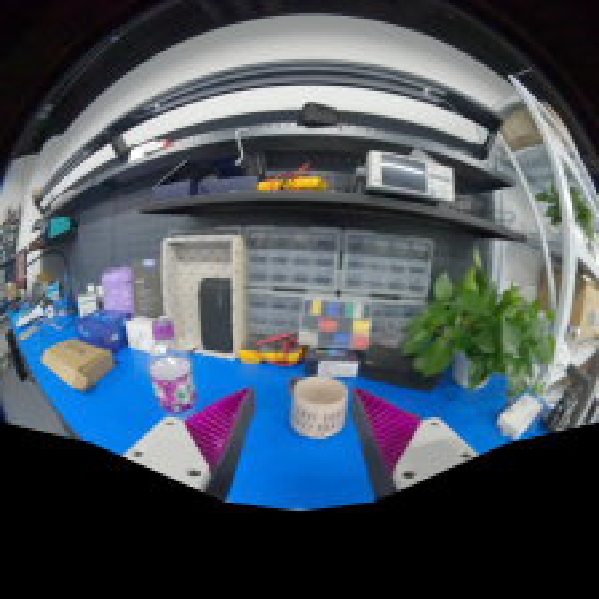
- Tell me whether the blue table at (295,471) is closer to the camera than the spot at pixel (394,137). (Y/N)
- Y.
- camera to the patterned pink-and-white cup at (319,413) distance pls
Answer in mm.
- Around 346 mm.
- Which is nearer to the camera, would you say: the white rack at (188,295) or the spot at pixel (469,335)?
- The spot at pixel (469,335).
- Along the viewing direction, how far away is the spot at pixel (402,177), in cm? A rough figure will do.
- Around 41 cm.
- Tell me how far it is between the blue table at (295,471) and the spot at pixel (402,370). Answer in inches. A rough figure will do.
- Around 14 in.
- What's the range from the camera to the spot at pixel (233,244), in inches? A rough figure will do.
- Around 23 in.
